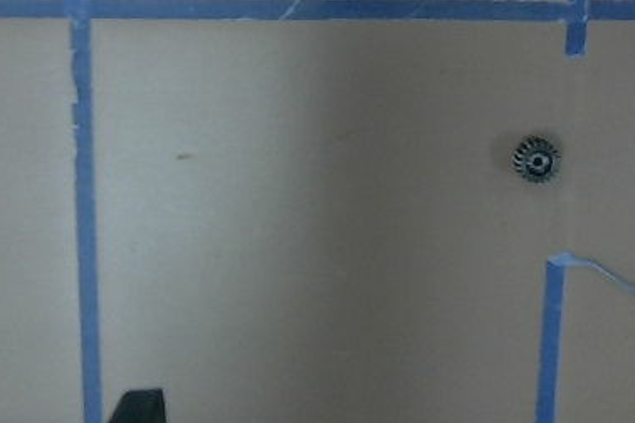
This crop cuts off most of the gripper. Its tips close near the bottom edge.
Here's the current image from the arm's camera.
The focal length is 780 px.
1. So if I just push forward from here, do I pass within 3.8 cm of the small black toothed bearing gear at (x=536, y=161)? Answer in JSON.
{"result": false}
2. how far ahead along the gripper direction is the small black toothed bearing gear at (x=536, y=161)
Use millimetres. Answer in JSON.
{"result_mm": 234}
